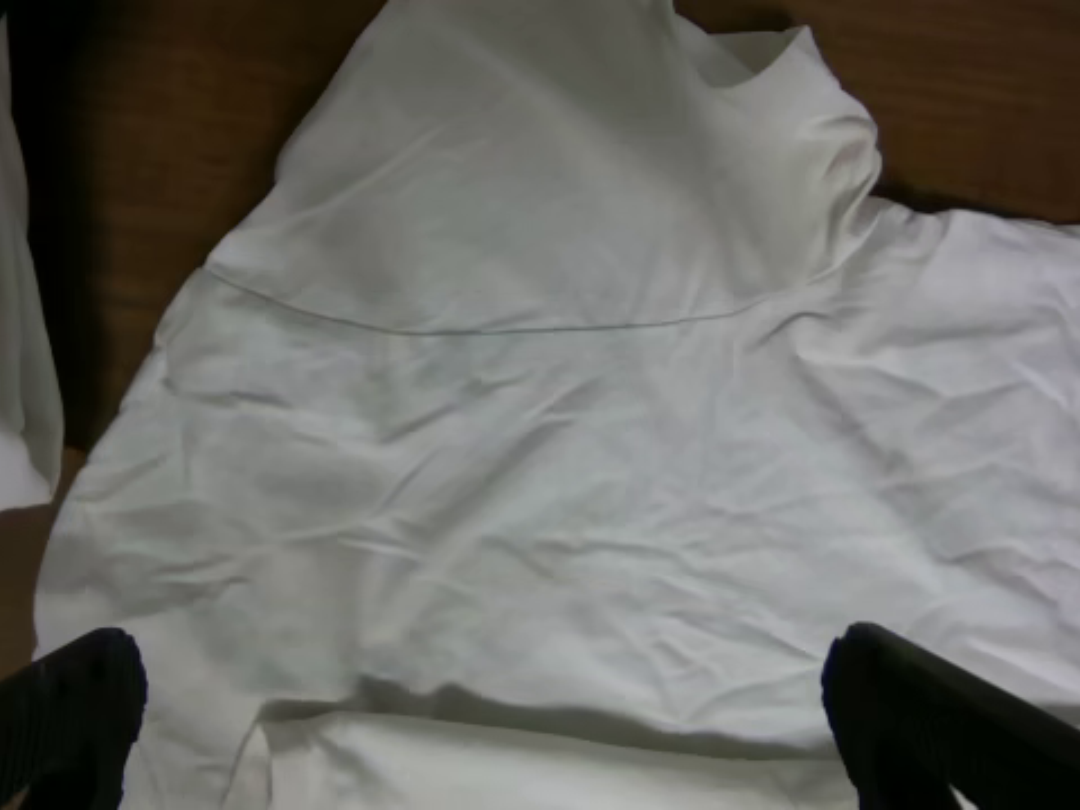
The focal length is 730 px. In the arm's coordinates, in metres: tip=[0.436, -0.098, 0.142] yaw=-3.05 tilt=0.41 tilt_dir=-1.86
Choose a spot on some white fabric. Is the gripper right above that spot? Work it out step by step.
White fabric: pixel (604, 408)
Spot straight below the gripper: (412, 473)
Offset right in the image ≈ 0.064 m
Offset up in the image ≈ 0.021 m
Image right, in the arm's axes = (cos(yaw), sin(yaw)) = (cos(-3.05), sin(-3.05)) = (-0.996, -0.091)
Image up, in the arm's axes = (-sin(yaw), cos(yaw)) = (0.091, -0.996)
Move = offset right × image right + offset up × image up = 0.064 × (-0.996, -0.091) + 0.021 × (0.091, -0.996) = (-0.062, -0.027) m
Target = tip + move = (0.436, -0.098) + (-0.062, -0.027) = (0.374, -0.125) m
Distance to move = √((-0.062)² + (-0.027)²) = 0.068 m
Lined up (within 0.02 m)? 0.068 ≥ 0.02, so no
